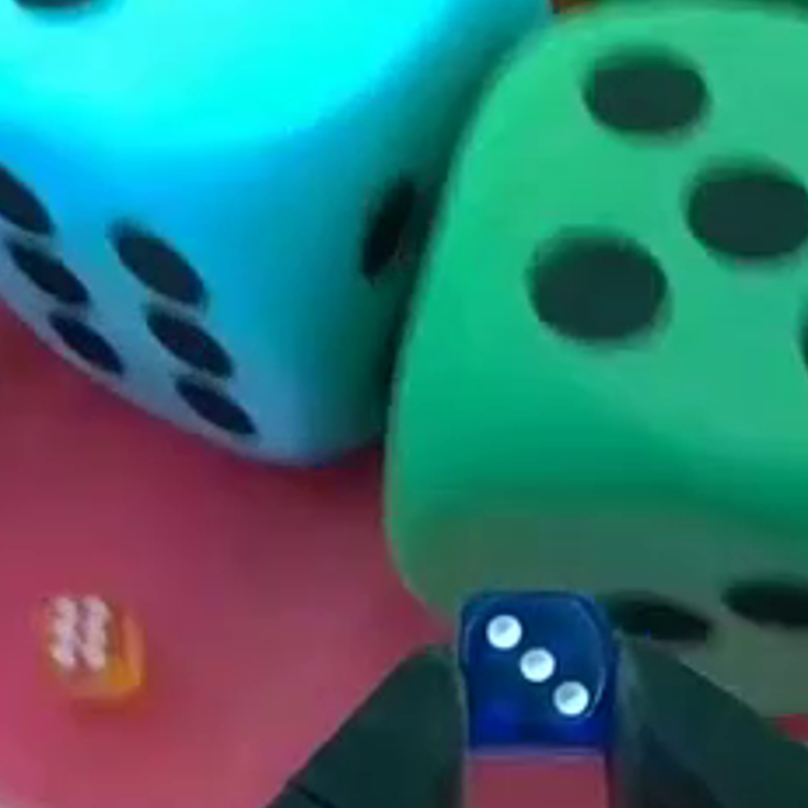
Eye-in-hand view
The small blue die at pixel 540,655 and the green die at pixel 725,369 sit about 5 cm from each other.
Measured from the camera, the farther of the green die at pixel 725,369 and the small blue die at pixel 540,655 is the green die.
